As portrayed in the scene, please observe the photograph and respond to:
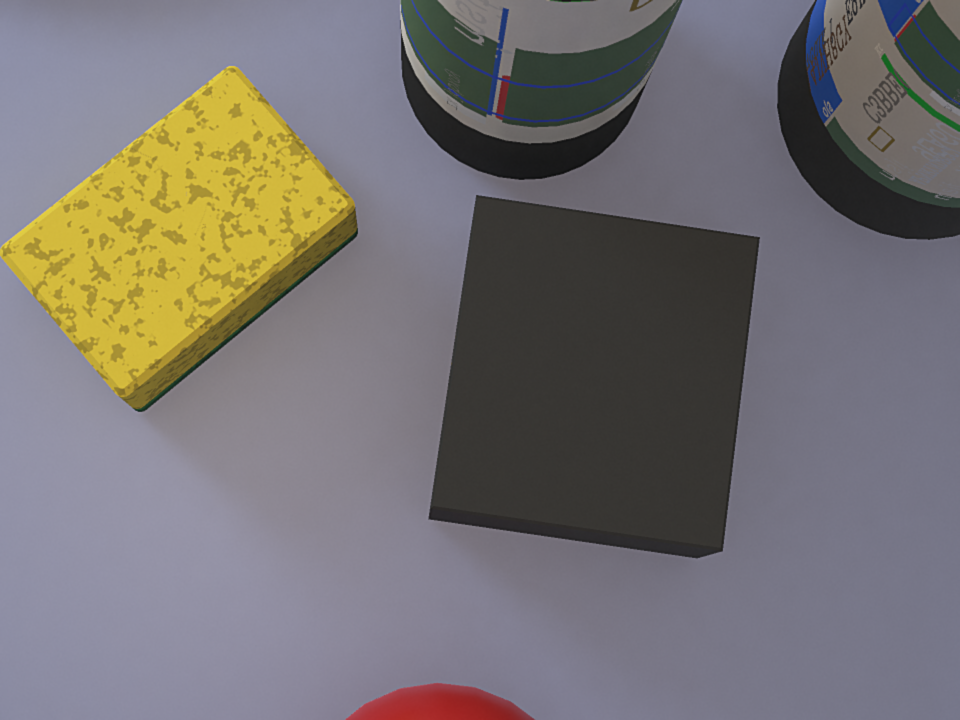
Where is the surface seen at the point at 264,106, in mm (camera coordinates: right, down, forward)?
(-62, -73, 495)

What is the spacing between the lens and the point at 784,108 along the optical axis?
529 mm

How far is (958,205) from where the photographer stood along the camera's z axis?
0.491 metres

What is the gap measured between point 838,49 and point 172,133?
187mm

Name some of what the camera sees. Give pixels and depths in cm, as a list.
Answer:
- box [596, 378]: 47.7 cm

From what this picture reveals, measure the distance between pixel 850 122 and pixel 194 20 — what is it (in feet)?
0.667

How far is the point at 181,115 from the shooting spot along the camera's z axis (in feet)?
1.618

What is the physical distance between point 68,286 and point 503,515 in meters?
0.138

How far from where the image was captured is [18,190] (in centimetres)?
52.4

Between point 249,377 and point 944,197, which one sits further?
point 249,377

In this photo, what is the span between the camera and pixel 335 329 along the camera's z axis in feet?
1.709

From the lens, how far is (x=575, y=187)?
1.742 ft

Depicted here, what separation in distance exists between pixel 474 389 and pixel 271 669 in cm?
10.5

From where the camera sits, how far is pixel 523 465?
47.2cm

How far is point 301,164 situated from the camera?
492 mm

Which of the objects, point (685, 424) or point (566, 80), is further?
point (685, 424)

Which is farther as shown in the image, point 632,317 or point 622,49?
point 632,317

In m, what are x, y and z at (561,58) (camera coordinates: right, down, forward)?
(0.020, -0.073, 0.420)
